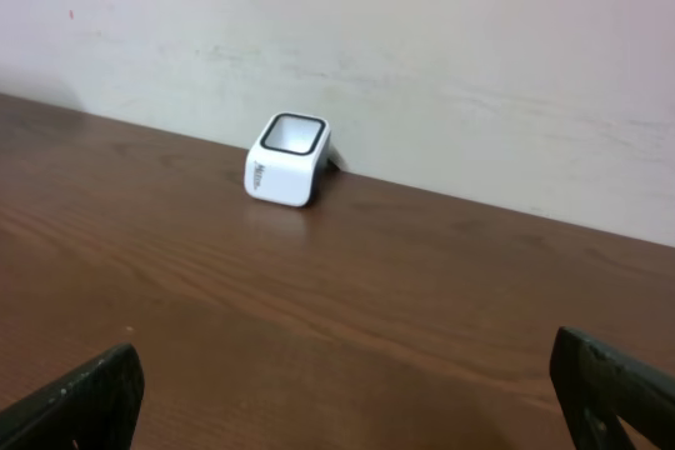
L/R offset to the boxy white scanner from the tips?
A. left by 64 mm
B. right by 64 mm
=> A.
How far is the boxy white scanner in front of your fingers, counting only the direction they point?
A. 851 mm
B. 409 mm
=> B.
